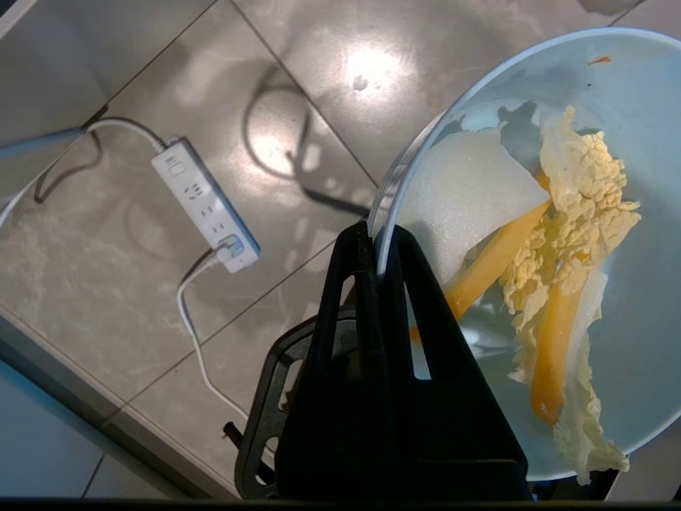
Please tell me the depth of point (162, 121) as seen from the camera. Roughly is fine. 0.69 m
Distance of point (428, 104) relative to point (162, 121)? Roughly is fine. 0.40 m
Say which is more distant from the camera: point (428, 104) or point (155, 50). point (428, 104)
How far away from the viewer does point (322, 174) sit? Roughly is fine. 0.74 m
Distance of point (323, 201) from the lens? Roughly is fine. 0.75 m
